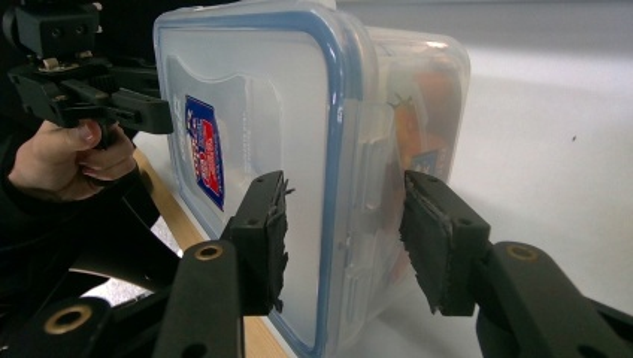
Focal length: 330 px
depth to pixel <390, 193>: 10.0 cm.
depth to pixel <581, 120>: 16.1 cm.
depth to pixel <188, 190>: 25.4 cm.
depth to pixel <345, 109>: 7.9 cm.
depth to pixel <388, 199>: 10.1 cm.
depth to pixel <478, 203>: 16.9 cm.
